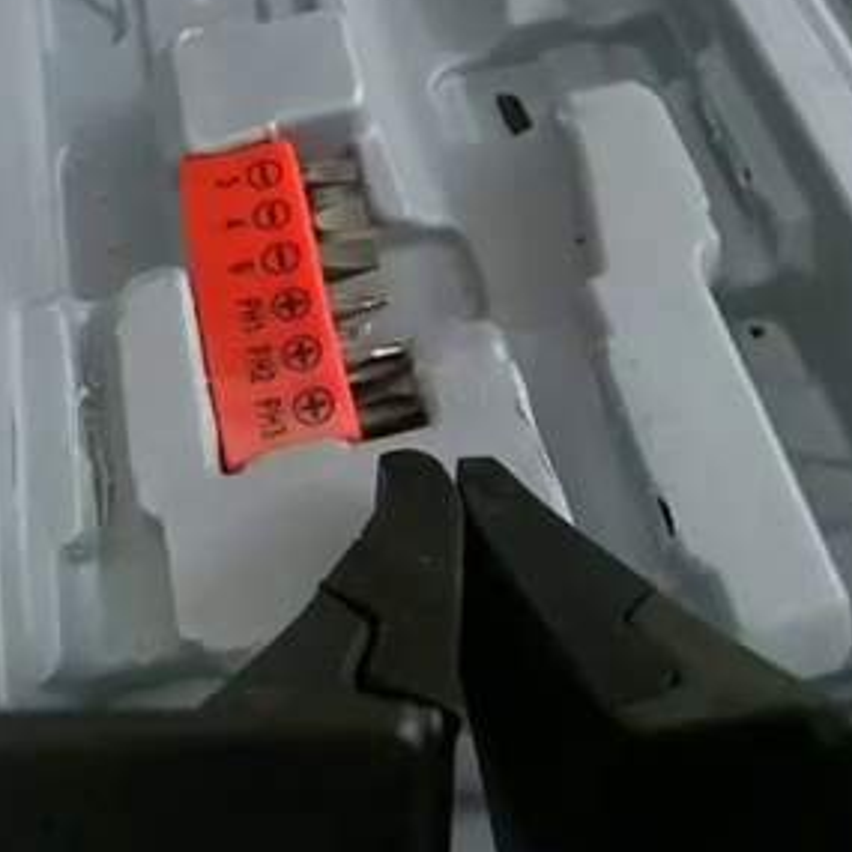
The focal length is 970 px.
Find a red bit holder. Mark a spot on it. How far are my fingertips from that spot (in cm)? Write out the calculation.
Where the fingertips would meet: at (465, 514), depth ≈ 10.9 cm
Red bit holder: at (291, 300), depth ≈ 12.6 cm
Ahead = object depth - fingertip depth = 12.6 - 10.9 = 1.7 cm
Right of the fingertips ≈ -2.1 cm
Down from the fingertips ≈ -2.5 cm
Distance = sqrt(ahead^2 + right^2 + down^2) = sqrt(1.7^2 + (-2.1)^2 + (-2.5)^2) = 3.7 cm
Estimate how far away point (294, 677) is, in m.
0.06
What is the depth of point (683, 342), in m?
0.12
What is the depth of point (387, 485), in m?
0.10
